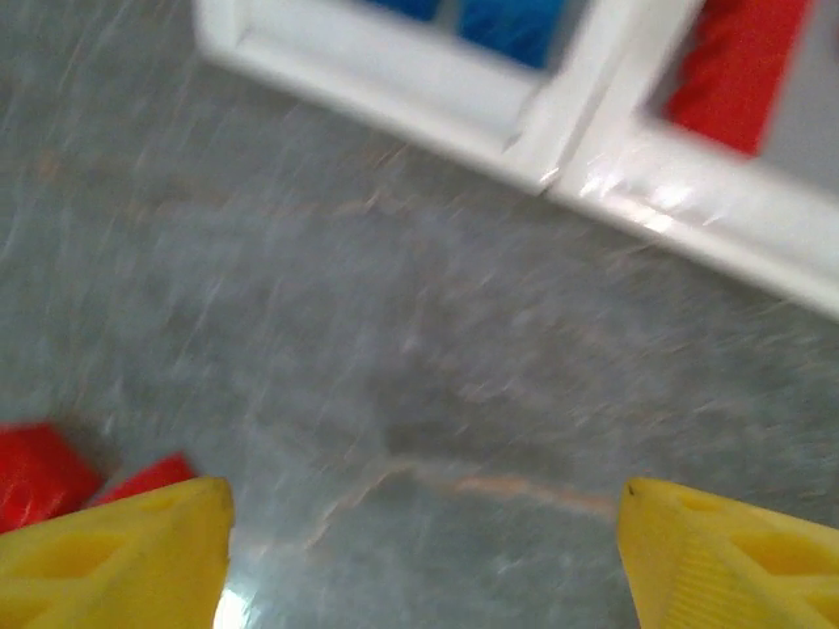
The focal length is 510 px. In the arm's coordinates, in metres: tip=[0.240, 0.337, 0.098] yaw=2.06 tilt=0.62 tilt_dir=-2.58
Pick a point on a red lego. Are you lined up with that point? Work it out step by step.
Red lego: at (47, 481)
Spot straight below the gripper: (437, 453)
Gap right in the picture ≈ -0.120 m
Gap up in the picture ≈ -0.008 m
Picture right, in the arm's axes = (cos(yaw), sin(yaw)) = (cos(2.06), sin(2.06)) = (-0.470, 0.883)
Picture up, in the arm's axes = (-sin(yaw), cos(yaw)) = (-0.883, -0.470)
Move = gap right * picture right + gap up * picture up = -0.120 * (-0.470, 0.883) + (-0.008) * (-0.883, -0.470) = (0.063, -0.102) m
Target = tip + move = (0.240, 0.337) + (0.063, -0.102) = (0.303, 0.235) m
Length of the move = sqrt(0.063^2 + (-0.102)^2) = 0.120 m
Lined up (within 0.02 m)? 0.120 >= 0.02, so no
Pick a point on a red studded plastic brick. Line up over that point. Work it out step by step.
Red studded plastic brick: at (736, 68)
Spot straight below the gripper: (437, 453)
Gap right in the picture ≈ 0.090 m
Gap up in the picture ≈ 0.115 m
Picture right, in the arm's axes = (cos(yaw), sin(yaw)) = (cos(2.06), sin(2.06)) = (-0.470, 0.883)
Picture up, in the arm's axes = (-sin(yaw), cos(yaw)) = (-0.883, -0.470)
Move = gap right * picture right + gap up * picture up = 0.090 * (-0.470, 0.883) + 0.115 * (-0.883, -0.470) = (-0.144, 0.025) m
Target = tip + move = (0.240, 0.337) + (-0.144, 0.025) = (0.096, 0.362) m
Length of the move = sqrt((-0.144)^2 + 0.025^2) = 0.146 m
Already lined up (within 0.02 m)? 0.146 >= 0.02, so no
